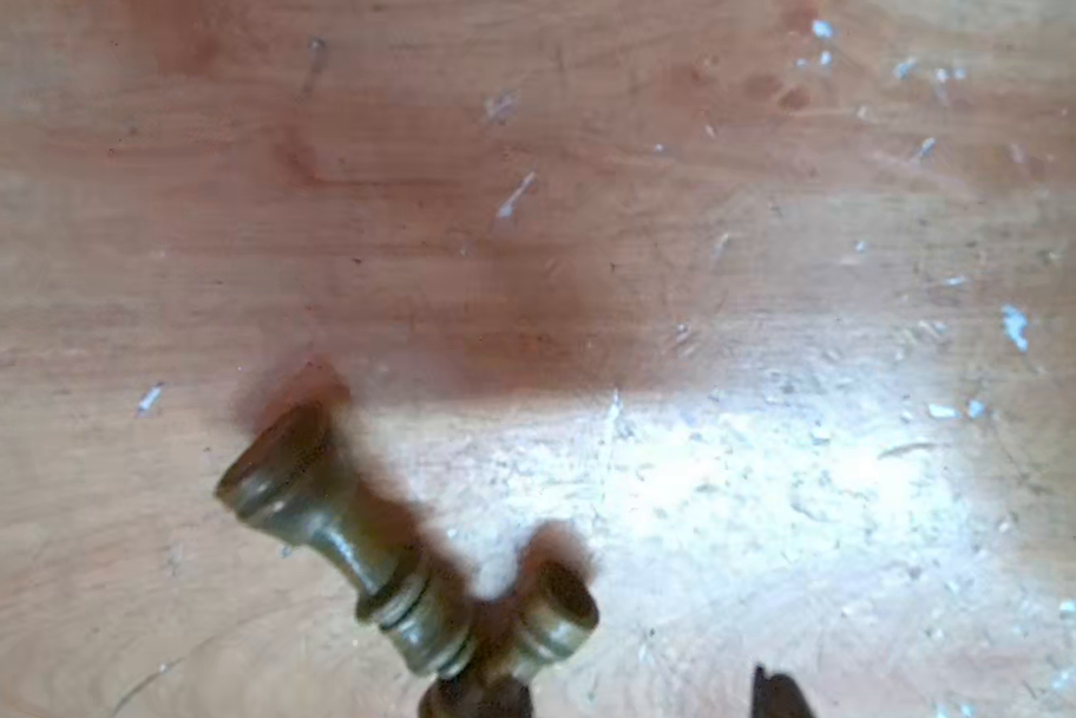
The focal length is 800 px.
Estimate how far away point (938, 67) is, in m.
0.122
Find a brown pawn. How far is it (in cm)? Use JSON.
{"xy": [296, 495], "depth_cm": 11.8}
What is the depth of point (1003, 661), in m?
0.150
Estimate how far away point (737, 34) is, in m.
0.119
